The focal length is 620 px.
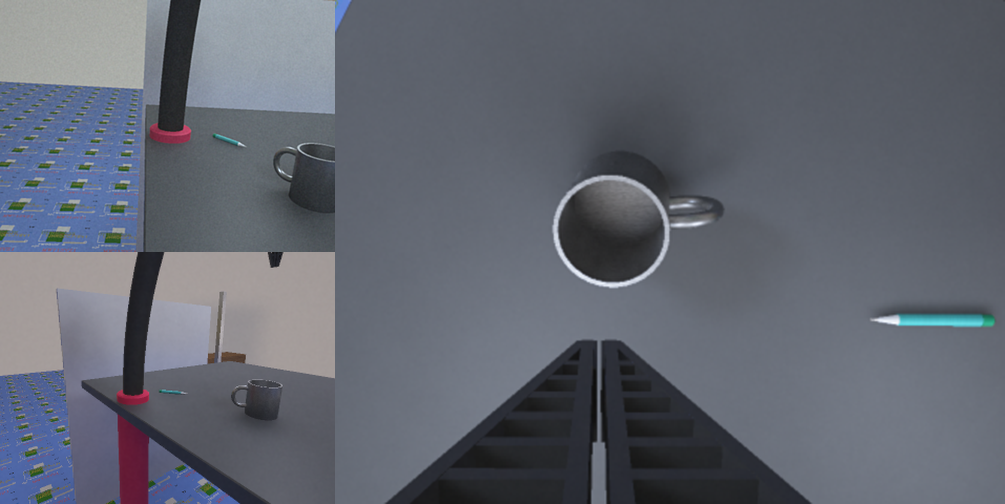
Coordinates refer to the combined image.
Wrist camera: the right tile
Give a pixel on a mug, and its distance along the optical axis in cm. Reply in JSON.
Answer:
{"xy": [623, 219], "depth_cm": 47.6}

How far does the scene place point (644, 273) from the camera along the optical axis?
16.21 inches

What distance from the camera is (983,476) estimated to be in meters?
0.558

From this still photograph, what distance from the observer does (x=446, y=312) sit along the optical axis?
508mm

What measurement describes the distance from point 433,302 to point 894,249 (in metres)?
0.368

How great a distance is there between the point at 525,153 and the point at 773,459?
33.8 cm

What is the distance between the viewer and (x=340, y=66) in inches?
17.37

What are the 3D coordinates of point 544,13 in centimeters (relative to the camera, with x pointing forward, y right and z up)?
(43.1, -8.7, 16.2)

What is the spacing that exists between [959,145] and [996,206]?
55mm

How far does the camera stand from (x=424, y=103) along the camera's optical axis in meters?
0.450

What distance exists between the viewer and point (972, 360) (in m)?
0.519

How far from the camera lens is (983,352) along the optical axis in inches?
20.34

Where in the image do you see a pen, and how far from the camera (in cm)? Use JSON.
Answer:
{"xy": [936, 320], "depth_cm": 49.8}

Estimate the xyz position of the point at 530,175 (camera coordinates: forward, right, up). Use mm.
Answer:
(469, -106, 57)

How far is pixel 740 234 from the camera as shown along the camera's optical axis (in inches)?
19.06
